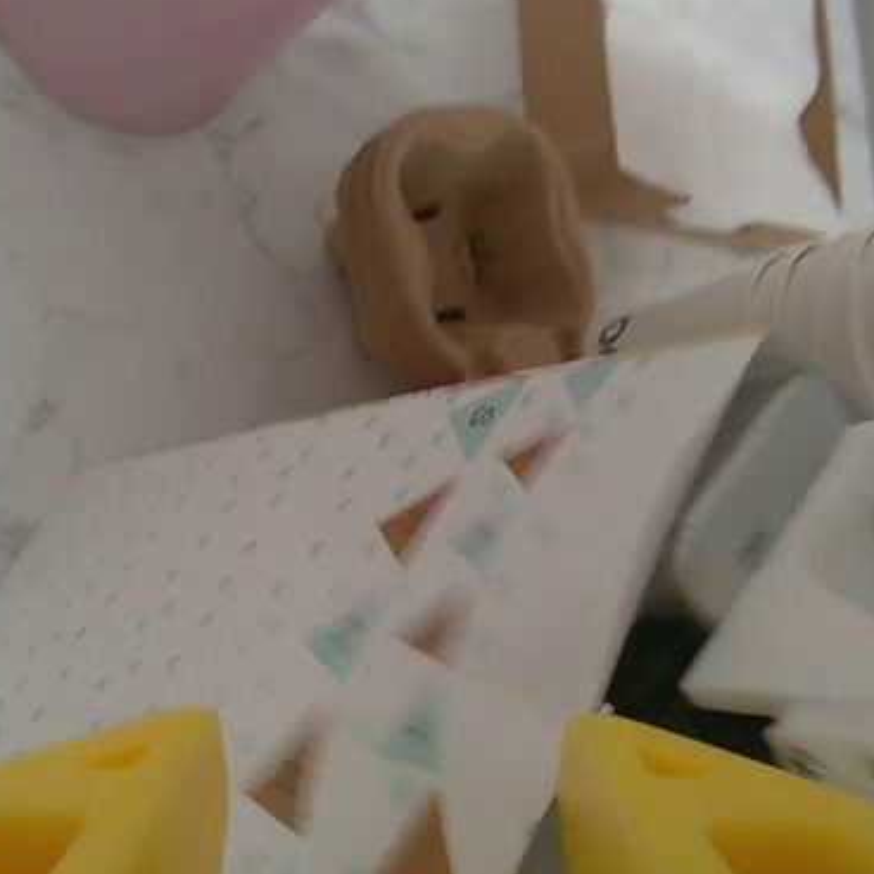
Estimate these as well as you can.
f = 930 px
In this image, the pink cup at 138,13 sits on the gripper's left.
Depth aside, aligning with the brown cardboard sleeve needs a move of 3 inches to the right and 1 inch up.
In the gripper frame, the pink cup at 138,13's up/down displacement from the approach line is 2 inches up.
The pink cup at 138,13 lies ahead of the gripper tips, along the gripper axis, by 10 inches.
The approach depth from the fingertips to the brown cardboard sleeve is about 17 inches.
